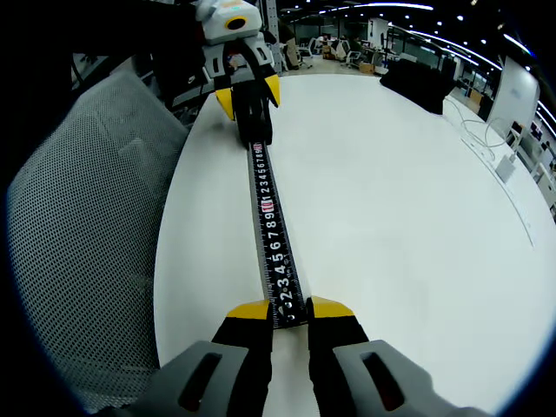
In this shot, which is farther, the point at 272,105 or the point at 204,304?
the point at 272,105

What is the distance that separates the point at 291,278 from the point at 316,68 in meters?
4.764

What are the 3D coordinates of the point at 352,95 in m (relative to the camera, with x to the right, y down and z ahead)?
(0.160, -0.283, 0.353)

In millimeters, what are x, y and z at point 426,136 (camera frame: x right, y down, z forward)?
(260, -142, 245)

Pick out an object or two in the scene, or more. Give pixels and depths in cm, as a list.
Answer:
- blade (268, 218): 16.1 cm

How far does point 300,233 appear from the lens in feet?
0.525

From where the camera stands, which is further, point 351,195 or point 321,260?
point 351,195

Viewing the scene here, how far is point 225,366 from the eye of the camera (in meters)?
0.043

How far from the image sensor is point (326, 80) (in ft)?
1.434

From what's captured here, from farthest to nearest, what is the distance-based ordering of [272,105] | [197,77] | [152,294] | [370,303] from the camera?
[197,77]
[272,105]
[152,294]
[370,303]

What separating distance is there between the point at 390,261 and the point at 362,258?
2.6 centimetres

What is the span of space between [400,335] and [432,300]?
4.4 cm

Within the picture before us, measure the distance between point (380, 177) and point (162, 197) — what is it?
0.953 ft

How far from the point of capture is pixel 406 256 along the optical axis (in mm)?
135

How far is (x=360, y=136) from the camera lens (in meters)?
0.241

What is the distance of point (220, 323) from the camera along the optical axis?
0.390 ft

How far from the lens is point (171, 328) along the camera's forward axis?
0.374 feet

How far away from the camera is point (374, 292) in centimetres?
12.3
